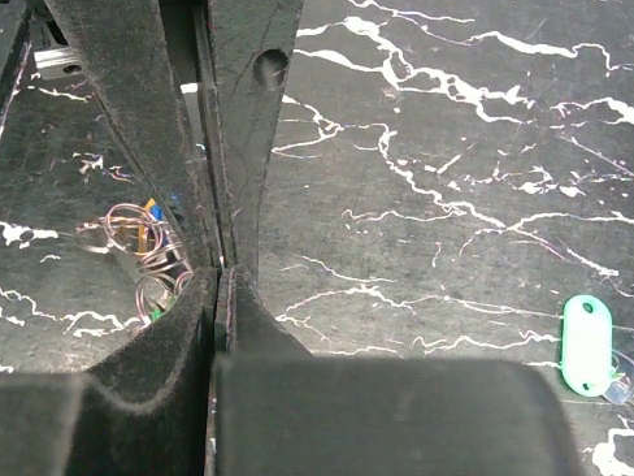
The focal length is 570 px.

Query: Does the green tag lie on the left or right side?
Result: right
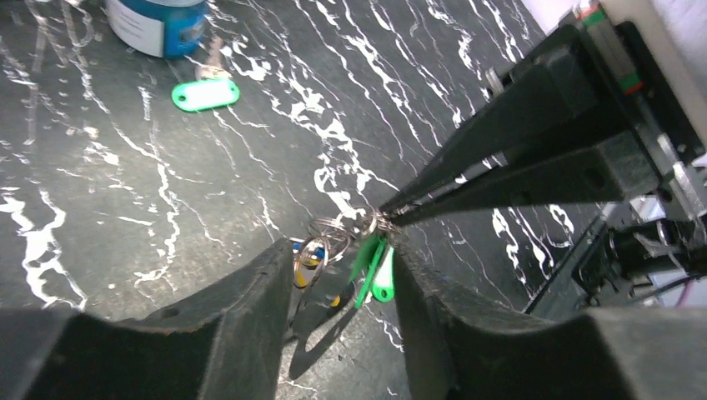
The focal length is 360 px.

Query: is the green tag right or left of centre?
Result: left
